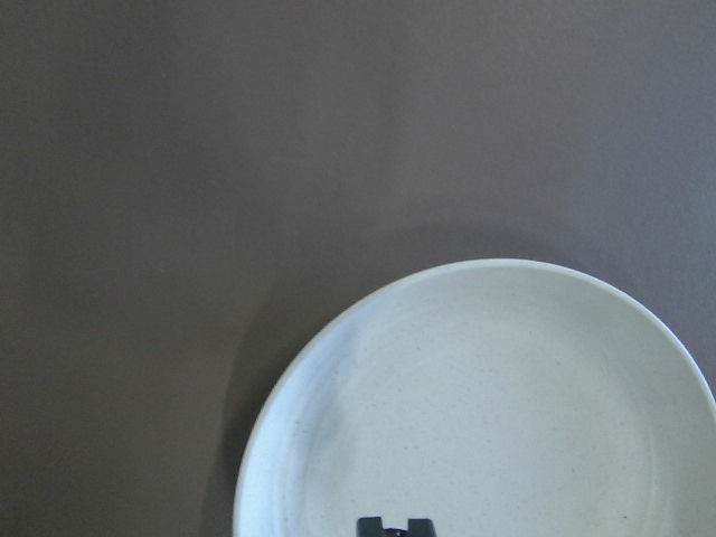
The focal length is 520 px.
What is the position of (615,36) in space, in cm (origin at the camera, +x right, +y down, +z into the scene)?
(11.1, -10.2, 22.4)

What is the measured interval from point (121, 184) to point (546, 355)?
0.19 m

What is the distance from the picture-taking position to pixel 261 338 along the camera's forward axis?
0.707 ft

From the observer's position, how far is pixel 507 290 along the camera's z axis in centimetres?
20.5

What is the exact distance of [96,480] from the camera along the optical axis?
212 mm

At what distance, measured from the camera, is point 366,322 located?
199 millimetres

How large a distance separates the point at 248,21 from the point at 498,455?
20.7cm

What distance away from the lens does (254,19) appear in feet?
0.69

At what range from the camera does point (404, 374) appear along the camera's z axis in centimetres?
21.5

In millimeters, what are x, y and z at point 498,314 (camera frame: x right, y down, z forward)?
(57, 18, 214)

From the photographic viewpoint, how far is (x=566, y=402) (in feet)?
0.73

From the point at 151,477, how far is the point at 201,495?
0.02 meters

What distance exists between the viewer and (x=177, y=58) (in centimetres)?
20.7

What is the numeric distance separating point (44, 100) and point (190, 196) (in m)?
0.07

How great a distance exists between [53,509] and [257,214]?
0.480ft

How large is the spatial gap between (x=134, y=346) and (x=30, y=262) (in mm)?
52

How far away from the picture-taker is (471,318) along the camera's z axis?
8.41 inches

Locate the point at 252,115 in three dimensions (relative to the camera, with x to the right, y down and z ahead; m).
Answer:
(-0.043, -0.063, 0.211)
